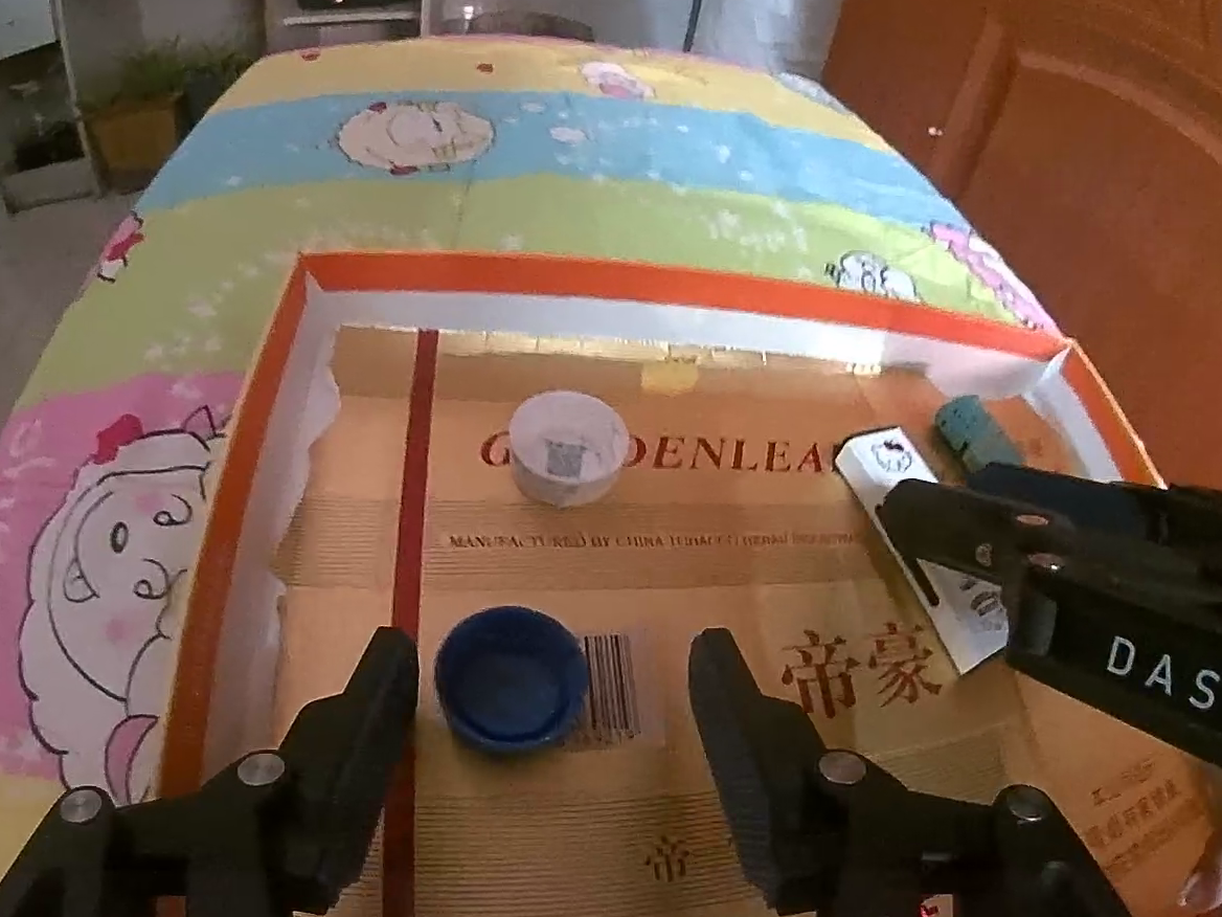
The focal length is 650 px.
1. Who is nearer to the camera, the round blue plastic cap located at [510, 691] or the shallow orange-rimmed cardboard tray located at [623, 277]?
round blue plastic cap
2. Measured side to side, is the round blue plastic cap located at [510, 691] larger than 7 cm? Write 1 for yes and 0 for no.
0
